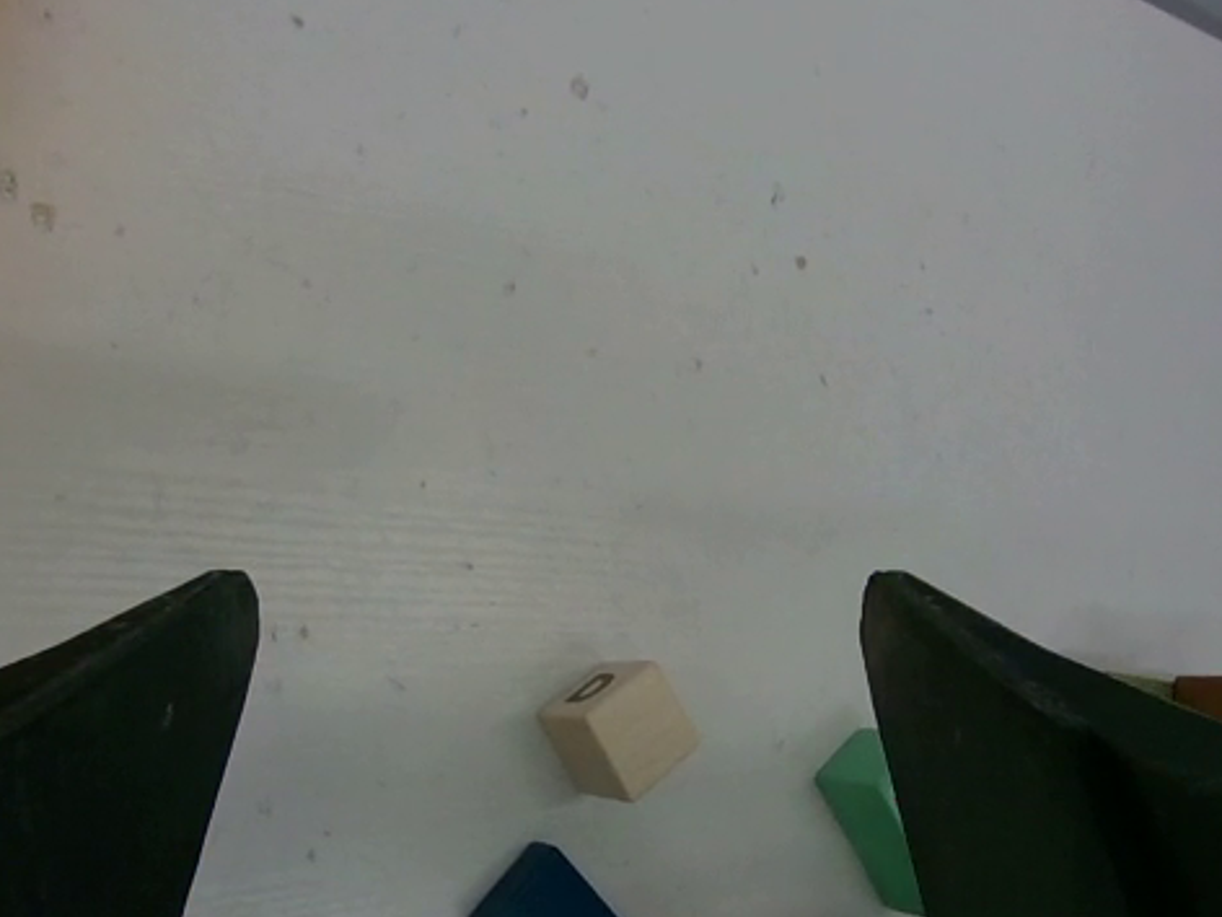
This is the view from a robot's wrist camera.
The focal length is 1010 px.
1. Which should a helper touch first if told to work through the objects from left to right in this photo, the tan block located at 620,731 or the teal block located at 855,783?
The tan block.
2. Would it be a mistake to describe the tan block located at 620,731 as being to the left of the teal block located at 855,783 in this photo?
No.
